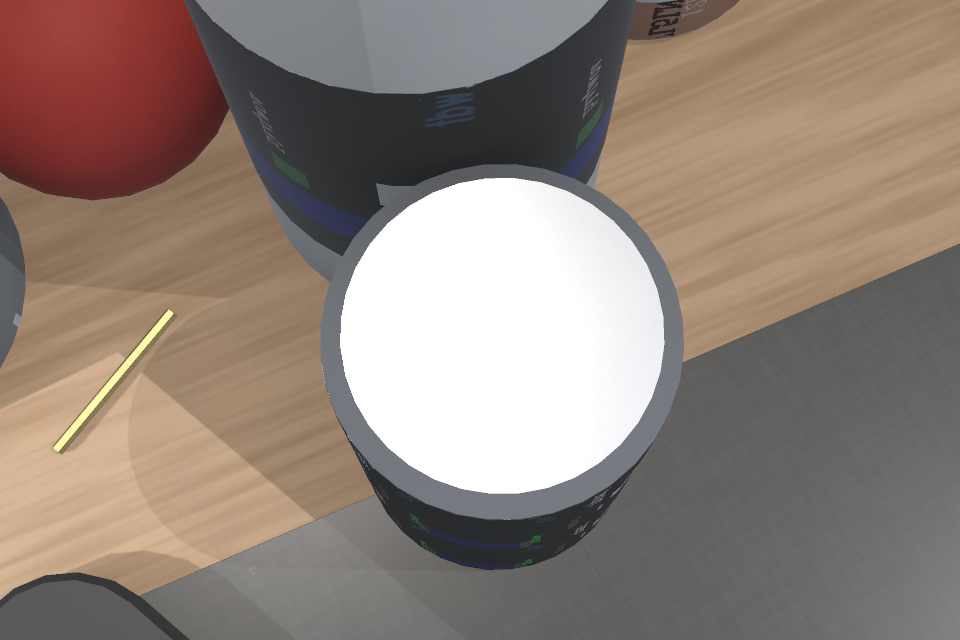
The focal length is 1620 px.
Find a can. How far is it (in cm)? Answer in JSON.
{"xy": [500, 359], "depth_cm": 28.8}
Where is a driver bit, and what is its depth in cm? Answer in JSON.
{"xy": [114, 381], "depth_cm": 40.8}
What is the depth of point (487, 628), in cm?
39.8
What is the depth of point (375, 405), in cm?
28.6
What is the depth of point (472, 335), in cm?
28.9
